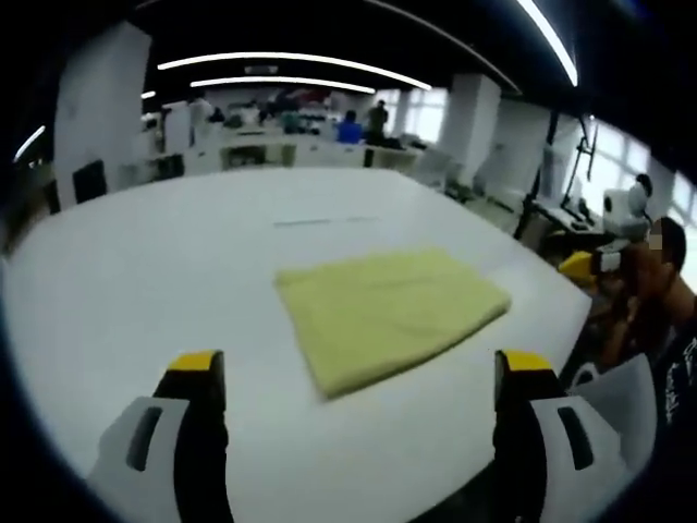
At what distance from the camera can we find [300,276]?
0.369 metres

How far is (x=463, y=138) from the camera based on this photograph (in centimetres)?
370.5

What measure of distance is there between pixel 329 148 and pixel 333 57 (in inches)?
137.36

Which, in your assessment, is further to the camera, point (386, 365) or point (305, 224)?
point (305, 224)

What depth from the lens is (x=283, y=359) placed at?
0.240 m

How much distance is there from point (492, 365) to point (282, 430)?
0.275 m

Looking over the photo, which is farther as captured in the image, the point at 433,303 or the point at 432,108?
the point at 432,108

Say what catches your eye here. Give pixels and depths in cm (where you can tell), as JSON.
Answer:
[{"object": "yellow garment", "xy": [389, 314], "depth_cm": 32.6}, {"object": "white table", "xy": [151, 251]}]

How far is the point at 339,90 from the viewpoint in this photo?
5077mm

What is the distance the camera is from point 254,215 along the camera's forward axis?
1.798 feet

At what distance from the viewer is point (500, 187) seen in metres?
3.827

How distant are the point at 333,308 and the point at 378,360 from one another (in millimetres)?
99

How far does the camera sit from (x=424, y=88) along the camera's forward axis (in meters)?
4.481

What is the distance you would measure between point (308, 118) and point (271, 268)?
18.585 feet

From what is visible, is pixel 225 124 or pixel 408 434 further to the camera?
pixel 225 124

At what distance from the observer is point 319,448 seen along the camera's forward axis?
0.158 m

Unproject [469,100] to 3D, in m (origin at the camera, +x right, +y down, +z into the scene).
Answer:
(2.156, -2.968, 3.301)

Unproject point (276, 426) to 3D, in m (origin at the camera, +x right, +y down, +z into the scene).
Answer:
(-0.078, 0.164, 0.169)
